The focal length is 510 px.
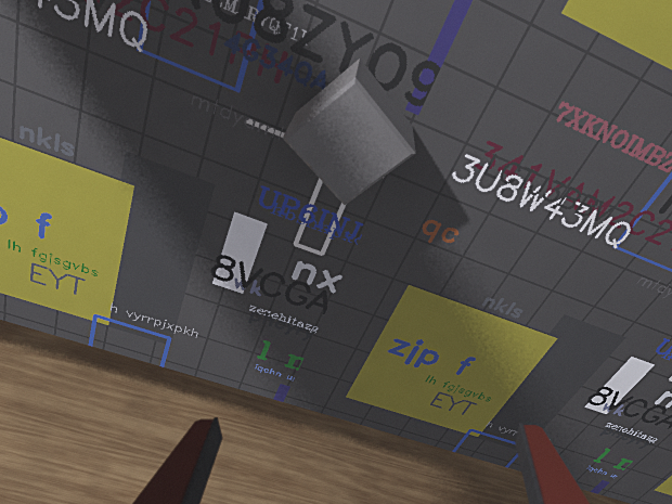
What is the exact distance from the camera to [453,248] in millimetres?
256

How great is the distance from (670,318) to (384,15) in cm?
22.2

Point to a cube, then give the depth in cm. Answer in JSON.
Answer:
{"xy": [351, 133], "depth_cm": 19.2}

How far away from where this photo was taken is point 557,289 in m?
0.264

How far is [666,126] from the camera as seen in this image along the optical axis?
21.3 centimetres

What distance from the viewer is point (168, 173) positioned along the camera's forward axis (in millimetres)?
249

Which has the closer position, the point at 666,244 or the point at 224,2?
the point at 224,2

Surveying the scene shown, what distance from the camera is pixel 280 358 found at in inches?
12.05

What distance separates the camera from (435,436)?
0.333m

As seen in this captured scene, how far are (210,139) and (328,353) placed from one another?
5.47 inches

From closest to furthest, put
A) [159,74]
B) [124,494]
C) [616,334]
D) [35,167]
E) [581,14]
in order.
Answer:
[581,14]
[159,74]
[35,167]
[616,334]
[124,494]

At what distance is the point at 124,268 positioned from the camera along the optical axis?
11.04 inches

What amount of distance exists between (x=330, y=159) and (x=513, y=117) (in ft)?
0.283

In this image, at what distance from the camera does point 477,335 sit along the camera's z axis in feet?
0.934

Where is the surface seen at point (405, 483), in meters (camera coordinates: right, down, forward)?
(0.097, 0.321, 0.695)

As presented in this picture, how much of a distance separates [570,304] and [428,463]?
1.793ft

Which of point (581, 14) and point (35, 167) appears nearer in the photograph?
point (581, 14)

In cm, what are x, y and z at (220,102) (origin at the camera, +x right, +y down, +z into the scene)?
(-5.0, -6.5, 22.8)
